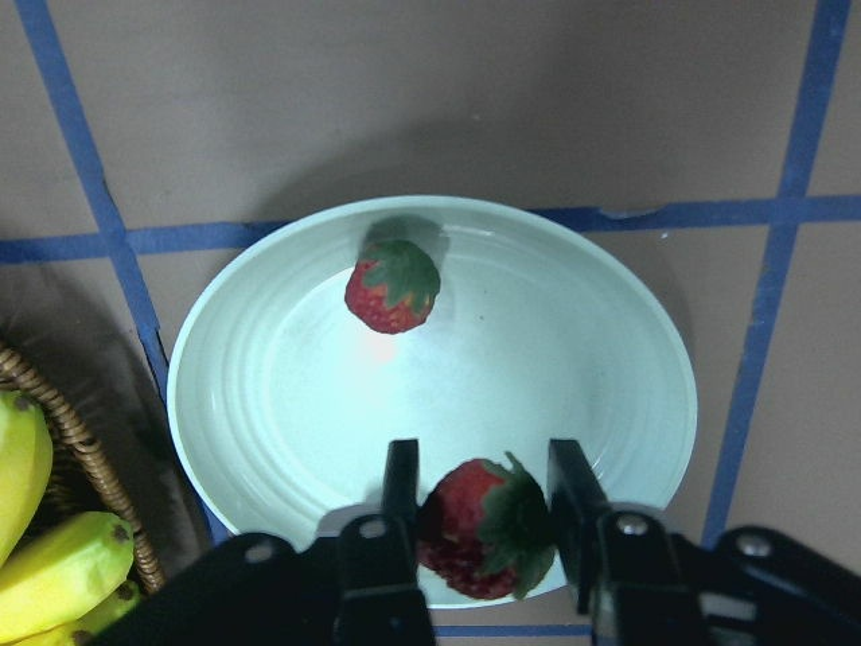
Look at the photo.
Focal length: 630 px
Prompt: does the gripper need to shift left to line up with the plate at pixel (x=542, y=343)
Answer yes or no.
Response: no

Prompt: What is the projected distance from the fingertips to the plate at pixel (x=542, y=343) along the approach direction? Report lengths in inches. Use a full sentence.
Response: In the pointing direction, the distance still to close between the jaws and the plate at pixel (x=542, y=343) is 3.2 in.

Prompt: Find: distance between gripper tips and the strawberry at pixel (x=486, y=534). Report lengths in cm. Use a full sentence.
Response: The distance from the fingertips to the strawberry at pixel (x=486, y=534) is 2.4 cm.

